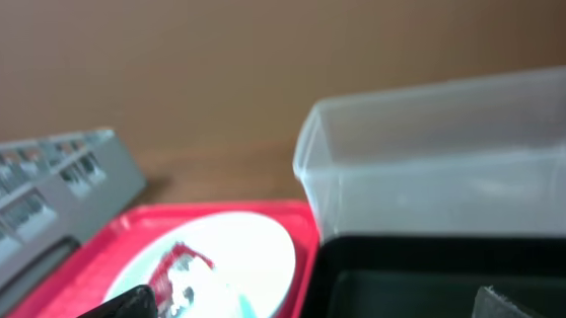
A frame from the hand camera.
Operator: fingertips to the black tray seen at (419, 294), forward component along the gripper's axis only in centimetres? Tell me briefly.
Robot: 14.0 centimetres more.
Operator: Which way should the end effector shift to line up with the black tray seen at (419, 294), left or right? Tell me briefly.
Robot: Hmm, right.
